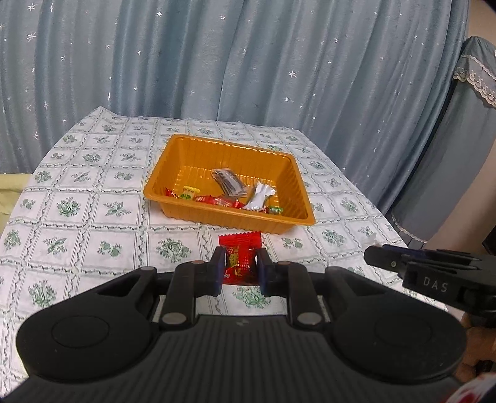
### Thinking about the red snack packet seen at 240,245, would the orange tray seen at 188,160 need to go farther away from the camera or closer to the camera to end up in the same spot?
closer

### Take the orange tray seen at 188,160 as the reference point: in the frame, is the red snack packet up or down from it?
down

